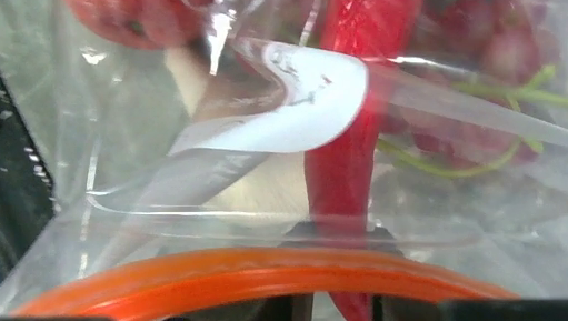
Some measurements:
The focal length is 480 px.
Does the camera see the white label at (294, 96) at a greater distance than the zip strip at (213, 273)? (Y/N)
Y

Estimate the camera's range to the spot at pixel (439, 172).
approx. 18.4cm

Is the red chilli at (377, 46) set back farther from the camera than the spot at pixel (35, 210)? (Y/N)
N

